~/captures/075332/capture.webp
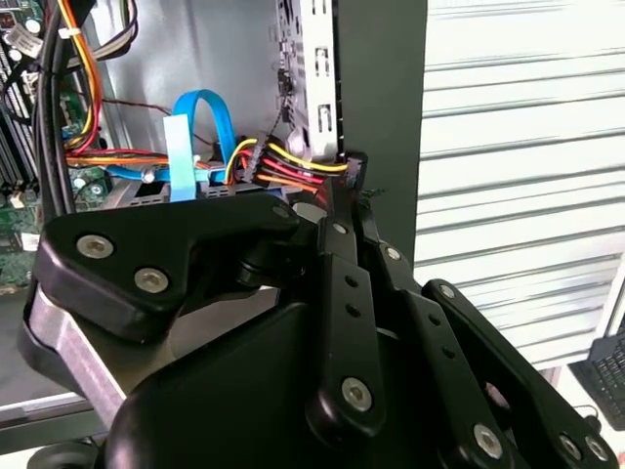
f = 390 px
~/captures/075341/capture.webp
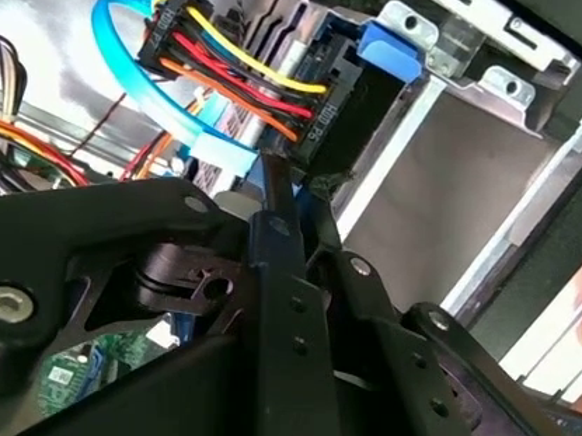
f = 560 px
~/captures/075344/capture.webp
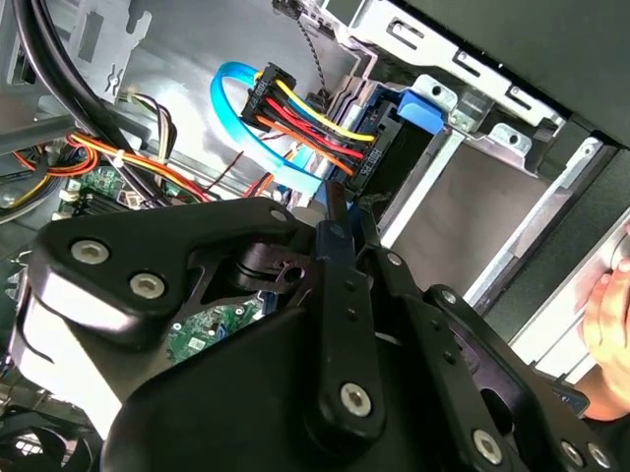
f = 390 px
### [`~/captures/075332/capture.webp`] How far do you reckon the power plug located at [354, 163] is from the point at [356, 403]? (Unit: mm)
109

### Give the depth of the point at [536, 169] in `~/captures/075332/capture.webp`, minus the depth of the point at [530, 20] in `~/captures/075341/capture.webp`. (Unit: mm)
251

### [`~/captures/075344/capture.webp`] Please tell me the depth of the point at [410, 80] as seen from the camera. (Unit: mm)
145

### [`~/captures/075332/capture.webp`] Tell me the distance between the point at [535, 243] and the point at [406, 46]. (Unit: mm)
375

